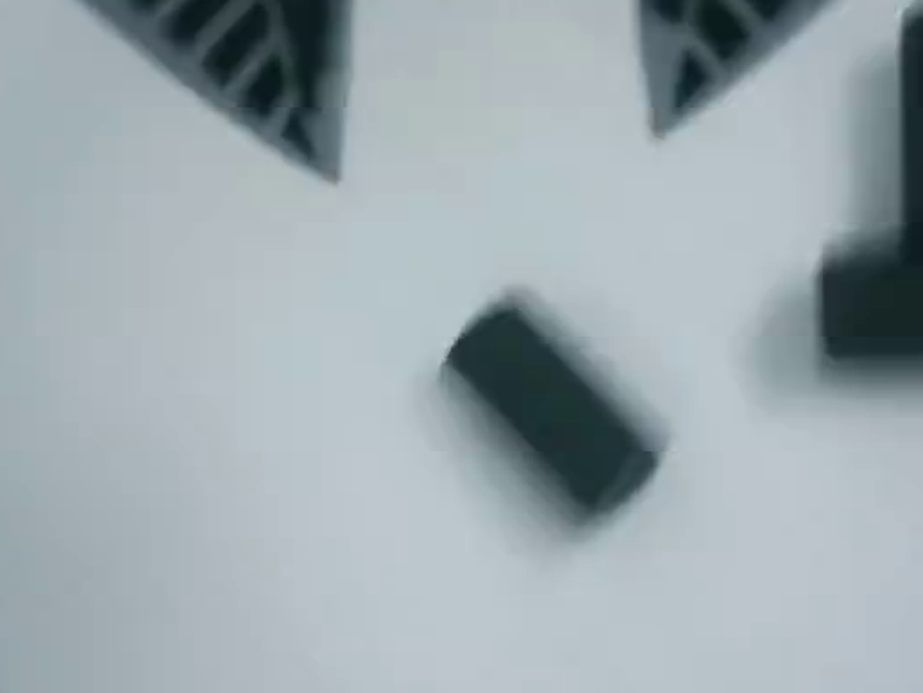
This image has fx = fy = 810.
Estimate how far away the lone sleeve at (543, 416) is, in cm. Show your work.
Real span ≈ 2.9 cm
Edges: (519, 439), (589, 376)
Span in pixels = sqrt((589 - 519)^2 + (439 - 376)^2) = 94 px
Distance from the camera = focal length * real span / span in pixels = 810 * 2.9 / 94 = 25.0 cm
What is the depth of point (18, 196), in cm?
25.1
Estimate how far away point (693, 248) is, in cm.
27.6
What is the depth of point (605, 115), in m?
0.266
